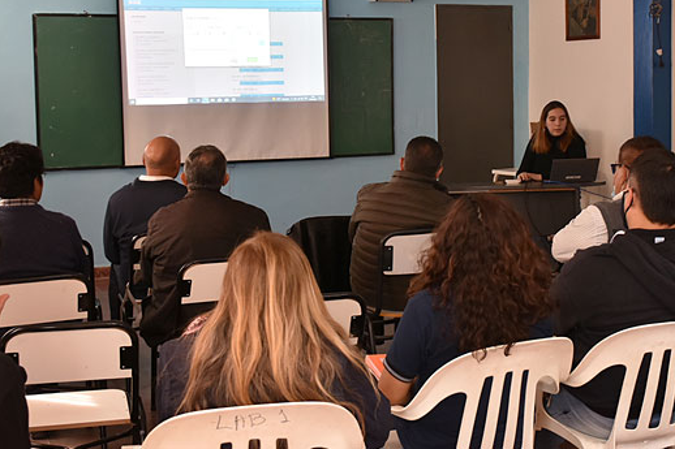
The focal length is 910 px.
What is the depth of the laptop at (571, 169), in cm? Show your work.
Opposite edges: (550, 170), (598, 170)
Physical span ≈ 32.3 cm
Apparent span = 598 − 550 = 48 px
Distance = focal length × physical span / apparent span = 910 × 32.3 / 48 = 612.4 cm
